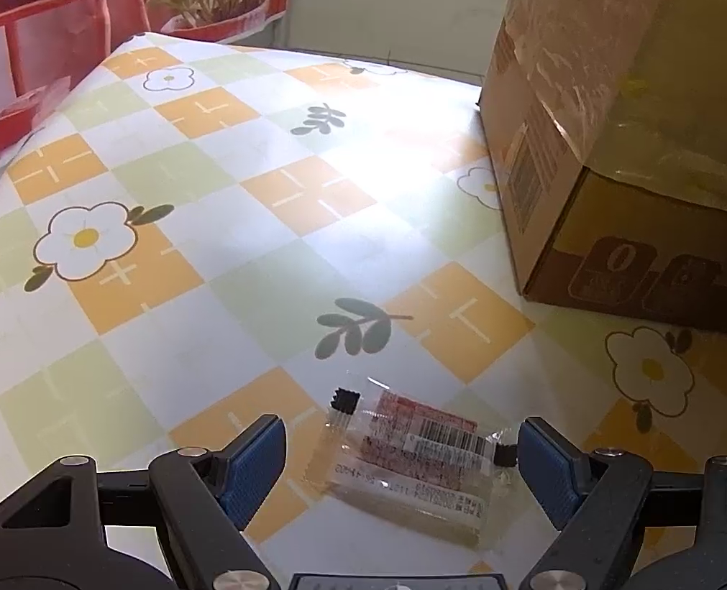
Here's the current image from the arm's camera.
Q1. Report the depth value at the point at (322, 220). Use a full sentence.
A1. In camera coordinates, the point at (322, 220) has a depth of 281 mm.

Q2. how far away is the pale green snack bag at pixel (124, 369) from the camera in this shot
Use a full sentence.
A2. The camera can't see the pale green snack bag from here.

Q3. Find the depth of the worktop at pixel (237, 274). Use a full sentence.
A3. From the lens, the worktop at pixel (237, 274) is about 248 mm away.

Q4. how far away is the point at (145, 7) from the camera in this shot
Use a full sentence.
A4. The photo places the point at (145, 7) at a depth of 864 mm.

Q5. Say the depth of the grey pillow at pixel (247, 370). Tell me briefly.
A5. This photo doesn't show any grey pillow.

